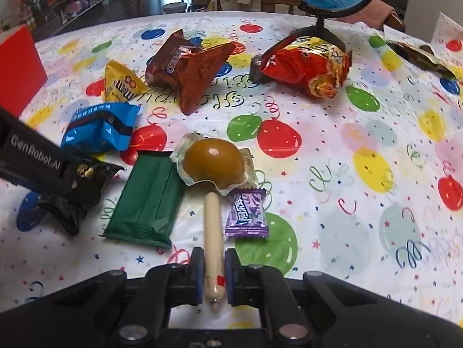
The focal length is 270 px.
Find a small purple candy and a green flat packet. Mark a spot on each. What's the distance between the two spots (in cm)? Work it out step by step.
Small purple candy: pixel (245, 215), depth ≈ 18.2 cm
Green flat packet: pixel (151, 201), depth ≈ 19.4 cm
Offset across the image ≈ 6.8 cm
Depth offset = 19.4 − 18.2 = 1.2 cm
Total distance = √(offset across the image² + depth offset²) = √(6.8² + 1.2²) = 6.9 cm
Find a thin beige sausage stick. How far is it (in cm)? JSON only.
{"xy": [211, 226], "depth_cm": 17.1}
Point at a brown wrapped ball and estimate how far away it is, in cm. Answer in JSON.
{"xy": [213, 164], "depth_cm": 19.3}
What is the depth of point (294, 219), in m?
0.19
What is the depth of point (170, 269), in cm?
9.7
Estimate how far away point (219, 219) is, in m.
0.18
